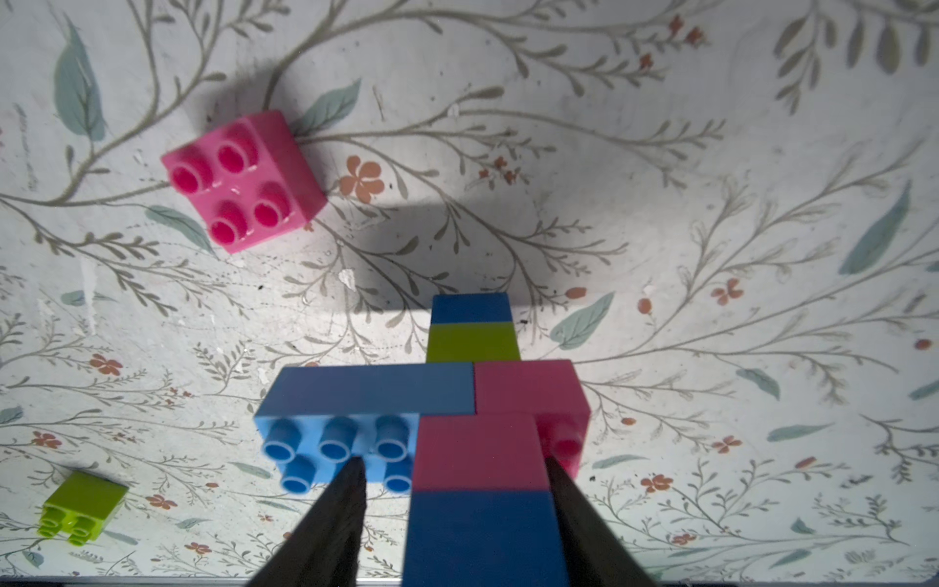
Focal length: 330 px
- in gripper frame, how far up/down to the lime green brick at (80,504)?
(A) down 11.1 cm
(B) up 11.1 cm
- A
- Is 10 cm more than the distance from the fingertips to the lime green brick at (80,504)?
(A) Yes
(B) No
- B
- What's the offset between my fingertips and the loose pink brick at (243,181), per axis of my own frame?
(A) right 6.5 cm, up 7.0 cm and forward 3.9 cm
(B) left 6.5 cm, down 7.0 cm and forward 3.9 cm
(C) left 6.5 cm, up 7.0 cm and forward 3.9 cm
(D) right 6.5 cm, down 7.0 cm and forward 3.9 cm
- C
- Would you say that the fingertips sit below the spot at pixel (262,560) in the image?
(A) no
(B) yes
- A
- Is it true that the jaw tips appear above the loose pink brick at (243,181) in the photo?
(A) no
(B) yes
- A
